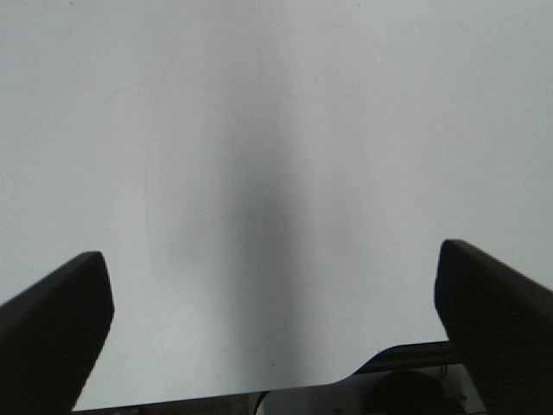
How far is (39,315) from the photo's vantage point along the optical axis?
0.09 metres

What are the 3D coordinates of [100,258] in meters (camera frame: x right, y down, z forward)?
(-0.046, 0.019, 0.114)

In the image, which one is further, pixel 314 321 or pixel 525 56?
pixel 525 56

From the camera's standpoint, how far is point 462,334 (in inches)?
4.36

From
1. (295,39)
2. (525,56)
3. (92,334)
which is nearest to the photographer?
(92,334)

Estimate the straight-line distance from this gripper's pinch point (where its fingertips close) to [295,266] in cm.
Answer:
22.2

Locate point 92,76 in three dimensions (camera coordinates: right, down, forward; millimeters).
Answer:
(-139, -86, 328)

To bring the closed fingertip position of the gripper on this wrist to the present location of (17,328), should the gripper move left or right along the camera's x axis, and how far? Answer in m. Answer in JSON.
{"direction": "left", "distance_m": 0.047}

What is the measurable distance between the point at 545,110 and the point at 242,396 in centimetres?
35.5

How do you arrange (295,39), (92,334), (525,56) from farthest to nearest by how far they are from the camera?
1. (525,56)
2. (295,39)
3. (92,334)

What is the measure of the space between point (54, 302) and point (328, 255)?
0.890 ft

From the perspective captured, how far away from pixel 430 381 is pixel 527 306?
1.050ft

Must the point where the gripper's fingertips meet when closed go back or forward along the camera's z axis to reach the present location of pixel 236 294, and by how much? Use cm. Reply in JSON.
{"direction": "forward", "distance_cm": 21.1}

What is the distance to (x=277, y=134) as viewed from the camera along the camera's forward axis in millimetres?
346

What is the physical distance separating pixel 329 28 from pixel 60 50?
21.2cm

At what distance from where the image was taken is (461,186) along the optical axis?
0.37 m

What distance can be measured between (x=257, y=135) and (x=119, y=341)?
0.19 meters

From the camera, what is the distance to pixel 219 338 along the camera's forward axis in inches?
12.91

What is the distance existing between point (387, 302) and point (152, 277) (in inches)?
7.39

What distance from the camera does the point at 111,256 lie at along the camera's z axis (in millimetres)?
321

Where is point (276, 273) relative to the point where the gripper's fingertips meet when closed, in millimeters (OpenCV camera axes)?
(1, 36, 217)

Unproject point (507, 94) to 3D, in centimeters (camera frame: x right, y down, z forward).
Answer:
(20.4, -8.3, 37.8)

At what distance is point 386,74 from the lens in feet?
1.19

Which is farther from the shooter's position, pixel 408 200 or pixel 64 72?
pixel 408 200

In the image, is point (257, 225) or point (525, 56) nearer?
point (257, 225)

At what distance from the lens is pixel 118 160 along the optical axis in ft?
1.07

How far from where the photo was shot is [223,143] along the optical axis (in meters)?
0.34
